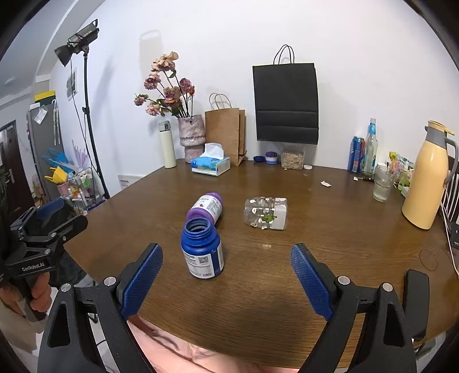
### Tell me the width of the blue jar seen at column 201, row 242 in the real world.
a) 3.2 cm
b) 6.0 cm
b

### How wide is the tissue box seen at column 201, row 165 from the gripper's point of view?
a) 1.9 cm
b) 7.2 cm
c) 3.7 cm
b

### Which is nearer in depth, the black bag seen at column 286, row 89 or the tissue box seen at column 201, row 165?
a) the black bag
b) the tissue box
a

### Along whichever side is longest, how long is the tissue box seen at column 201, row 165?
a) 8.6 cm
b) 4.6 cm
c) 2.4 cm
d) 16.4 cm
d

